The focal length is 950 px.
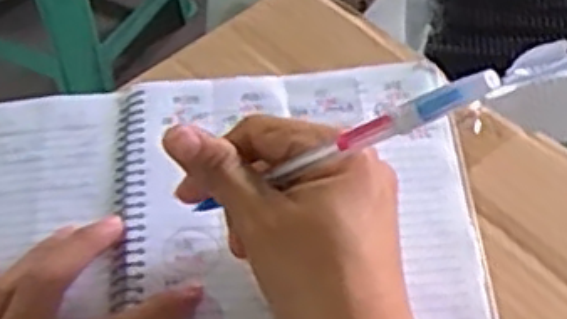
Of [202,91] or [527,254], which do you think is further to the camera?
[202,91]

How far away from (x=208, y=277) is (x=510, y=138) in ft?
0.544

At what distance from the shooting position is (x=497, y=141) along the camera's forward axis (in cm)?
47.1

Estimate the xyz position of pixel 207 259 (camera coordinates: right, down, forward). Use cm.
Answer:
(-3.4, 4.4, 42.0)

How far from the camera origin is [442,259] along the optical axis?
16.47 inches

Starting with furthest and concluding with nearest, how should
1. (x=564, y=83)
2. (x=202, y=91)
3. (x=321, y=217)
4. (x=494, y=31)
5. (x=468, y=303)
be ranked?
(x=494, y=31) → (x=564, y=83) → (x=202, y=91) → (x=468, y=303) → (x=321, y=217)

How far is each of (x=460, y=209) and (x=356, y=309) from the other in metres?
0.119

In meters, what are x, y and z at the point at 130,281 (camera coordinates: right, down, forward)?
(-0.067, 0.053, 0.411)

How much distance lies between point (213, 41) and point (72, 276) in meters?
0.183

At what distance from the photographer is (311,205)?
1.145ft

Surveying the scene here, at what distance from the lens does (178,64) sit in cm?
52.7

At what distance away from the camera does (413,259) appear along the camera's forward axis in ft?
1.374

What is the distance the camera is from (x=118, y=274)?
1.364 feet

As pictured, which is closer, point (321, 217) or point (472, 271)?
point (321, 217)

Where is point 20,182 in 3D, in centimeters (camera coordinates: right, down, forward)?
(-12.6, 1.1, 45.1)

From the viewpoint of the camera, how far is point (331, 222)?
344 millimetres

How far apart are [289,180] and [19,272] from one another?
12.3 cm

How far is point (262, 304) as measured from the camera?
413mm

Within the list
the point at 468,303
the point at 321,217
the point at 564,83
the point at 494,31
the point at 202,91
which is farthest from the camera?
the point at 494,31

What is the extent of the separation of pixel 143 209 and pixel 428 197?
131 millimetres

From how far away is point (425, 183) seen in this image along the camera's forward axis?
0.447 meters

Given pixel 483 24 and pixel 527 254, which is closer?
pixel 527 254

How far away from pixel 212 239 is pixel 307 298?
0.311 ft
